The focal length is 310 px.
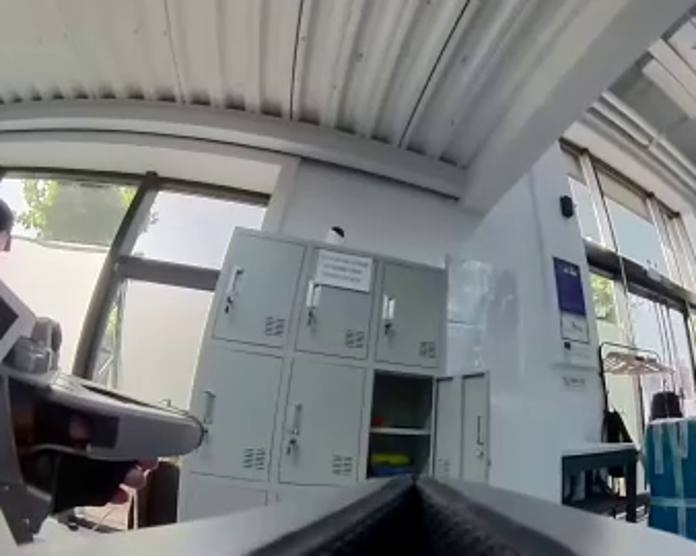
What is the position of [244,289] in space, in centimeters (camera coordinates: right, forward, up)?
(-37.8, 114.4, -3.7)

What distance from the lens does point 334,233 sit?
1.31 m

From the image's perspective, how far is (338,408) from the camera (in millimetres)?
1015

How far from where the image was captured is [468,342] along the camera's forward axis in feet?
4.04

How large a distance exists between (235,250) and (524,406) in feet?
4.20

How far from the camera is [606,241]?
268.8 centimetres

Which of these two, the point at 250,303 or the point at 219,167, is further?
the point at 219,167

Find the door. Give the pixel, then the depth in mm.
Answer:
(451, 429), 952 mm

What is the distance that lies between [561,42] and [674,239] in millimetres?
4585

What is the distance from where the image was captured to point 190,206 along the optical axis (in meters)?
2.00

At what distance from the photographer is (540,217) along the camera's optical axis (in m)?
2.19

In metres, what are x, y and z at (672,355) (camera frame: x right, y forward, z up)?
(3.603, 2.238, -0.785)

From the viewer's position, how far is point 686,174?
311.8 cm

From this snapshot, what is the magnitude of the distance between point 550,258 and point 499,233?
0.48 meters

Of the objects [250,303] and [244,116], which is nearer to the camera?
[250,303]

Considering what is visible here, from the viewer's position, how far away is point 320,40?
1483 millimetres

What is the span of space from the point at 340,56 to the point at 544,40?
1.03 m

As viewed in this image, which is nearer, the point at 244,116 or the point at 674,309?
the point at 244,116
